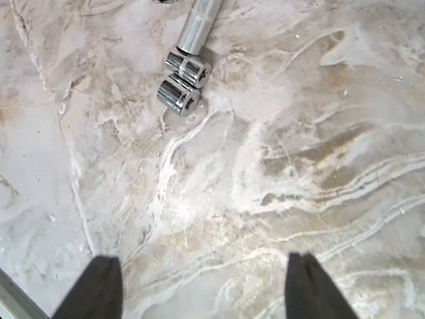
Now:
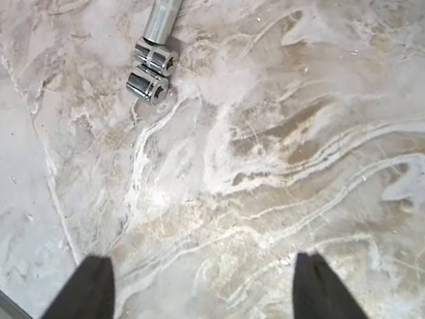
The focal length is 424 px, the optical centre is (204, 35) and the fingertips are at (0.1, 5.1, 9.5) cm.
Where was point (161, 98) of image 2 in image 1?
[192, 109]
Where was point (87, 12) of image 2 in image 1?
[120, 16]
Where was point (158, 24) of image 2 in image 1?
[192, 34]
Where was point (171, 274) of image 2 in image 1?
[193, 290]
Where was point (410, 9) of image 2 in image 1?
out of view
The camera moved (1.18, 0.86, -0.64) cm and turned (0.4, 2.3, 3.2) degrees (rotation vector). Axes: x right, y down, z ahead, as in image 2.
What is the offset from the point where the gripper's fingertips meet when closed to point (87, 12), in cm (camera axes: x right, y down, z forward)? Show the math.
Match in image 1: (120, 16)
Lens distortion: small
With the camera's turn undone = (120, 16) rotated by (-0.4, -2.3, -3.2) degrees = (101, 24)
Disparity in x = 101 - 87 = 14 px
Pixels from centre = 101 - 204 = -103 px
Depth = (focal length * move right - pixels from centre * move ahead) / disparity = (424 * 1.18 - (-103) * (-0.64)) / 14 = (500.32 - 65.92) / 14 = 434.4 / 14 = 31.0 cm
Right of the camera ~ -8.6 cm
Down from the camera ~ -1.5 cm
Offset = (right, down, depth) - fingertips = (-8.6, -1.5, 31.0) - (0.1, 5.1, 9.5) = (-8.7, -6.6, 21.5) cm
Would the fingertips close on that exact spot? no
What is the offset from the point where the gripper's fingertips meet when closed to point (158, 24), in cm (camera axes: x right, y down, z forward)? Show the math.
Match in image 1: (192, 34)
Lens distortion: small
With the camera's turn undone = (192, 34) rotated by (-0.4, -2.3, -3.2) degrees = (175, 38)
Disparity in x = 175 - 158 = 17 px
Pixels from centre = 175 - 204 = -29 px
Depth = (focal length * move right - pixels from centre * move ahead) / disparity = (424 * 1.18 - (-29) * (-0.64)) / 17 = (500.32 - 18.56) / 17 = 481.76 / 17 = 28.3 cm
Right of the camera = (x - centre x) * depth / focal length = (158 - 204) * 28.3 / 424 = -3.1 cm
Down from the camera = (y - centre y) * depth / focal length = (24 - 35) * 28.3 / 424 = -0.7 cm
Offset = (right, down, depth) - fingertips = (-3.1, -0.7, 28.3) - (0.1, 5.1, 9.5) = (-3.2, -5.8, 18.8) cm
Would the fingertips close on that exact spot? no
